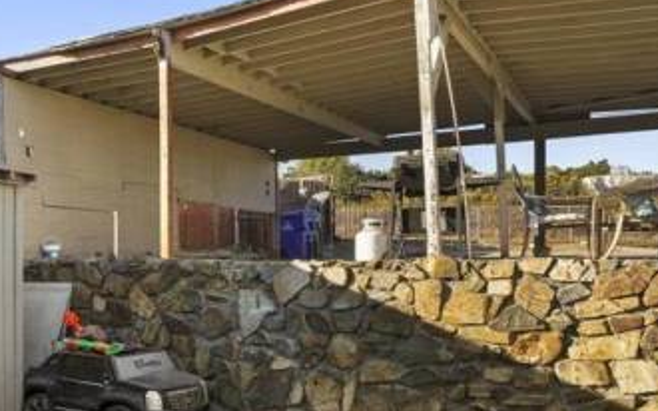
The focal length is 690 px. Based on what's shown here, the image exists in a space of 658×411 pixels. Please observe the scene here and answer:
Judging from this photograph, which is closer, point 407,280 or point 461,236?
point 407,280

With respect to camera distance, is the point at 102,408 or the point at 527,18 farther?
the point at 527,18

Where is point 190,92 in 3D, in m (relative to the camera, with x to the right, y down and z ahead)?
(-2.23, -1.76, 10.89)

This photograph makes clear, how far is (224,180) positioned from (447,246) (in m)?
5.39

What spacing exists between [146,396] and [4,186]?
2.61 meters

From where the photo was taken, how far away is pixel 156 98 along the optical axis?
36.8ft

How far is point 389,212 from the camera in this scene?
1300cm

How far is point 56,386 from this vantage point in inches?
248

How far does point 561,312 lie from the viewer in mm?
6164

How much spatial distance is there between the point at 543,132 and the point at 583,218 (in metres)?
6.69

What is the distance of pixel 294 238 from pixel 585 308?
825 cm

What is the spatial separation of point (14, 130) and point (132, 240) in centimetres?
314

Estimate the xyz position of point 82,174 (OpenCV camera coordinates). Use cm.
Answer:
(-394, -50, 1059)

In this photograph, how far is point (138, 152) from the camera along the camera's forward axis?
12.0 meters

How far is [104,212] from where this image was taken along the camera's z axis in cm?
1106

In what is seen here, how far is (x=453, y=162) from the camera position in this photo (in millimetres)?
12452

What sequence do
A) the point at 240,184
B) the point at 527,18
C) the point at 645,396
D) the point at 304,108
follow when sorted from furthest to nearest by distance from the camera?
the point at 240,184 > the point at 304,108 > the point at 527,18 > the point at 645,396

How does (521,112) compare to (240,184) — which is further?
(240,184)

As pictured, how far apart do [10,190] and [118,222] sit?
480 cm

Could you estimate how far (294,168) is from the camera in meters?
35.9

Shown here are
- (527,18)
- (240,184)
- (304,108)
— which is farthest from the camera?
(240,184)

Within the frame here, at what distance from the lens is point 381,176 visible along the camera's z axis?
21.8m

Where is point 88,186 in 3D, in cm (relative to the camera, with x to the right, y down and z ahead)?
(-389, -31, 1072)
